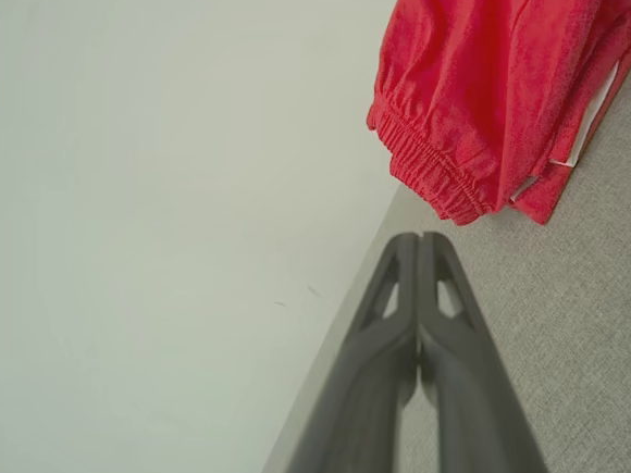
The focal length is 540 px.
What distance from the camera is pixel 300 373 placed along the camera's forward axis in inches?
29.85

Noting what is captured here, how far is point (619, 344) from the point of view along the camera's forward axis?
197 mm

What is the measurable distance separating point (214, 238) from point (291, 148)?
14.7 centimetres

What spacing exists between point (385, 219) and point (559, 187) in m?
0.38

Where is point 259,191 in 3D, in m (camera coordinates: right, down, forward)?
(-0.064, -0.053, 0.653)

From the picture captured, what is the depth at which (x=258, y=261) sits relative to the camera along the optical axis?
0.69 m

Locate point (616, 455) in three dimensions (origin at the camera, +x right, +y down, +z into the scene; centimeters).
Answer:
(11.3, 8.5, 18.4)

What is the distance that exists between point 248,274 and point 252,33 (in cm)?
28.5

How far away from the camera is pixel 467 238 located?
0.37 metres

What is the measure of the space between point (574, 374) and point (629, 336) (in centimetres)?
3.5

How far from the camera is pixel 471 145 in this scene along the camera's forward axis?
0.29 m

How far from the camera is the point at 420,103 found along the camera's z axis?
12.03 inches

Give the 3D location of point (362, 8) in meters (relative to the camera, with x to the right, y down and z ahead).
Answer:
(0.048, -0.240, 0.559)

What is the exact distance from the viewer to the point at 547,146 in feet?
0.88

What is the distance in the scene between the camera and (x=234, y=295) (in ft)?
2.33

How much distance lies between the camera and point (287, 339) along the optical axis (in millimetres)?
736
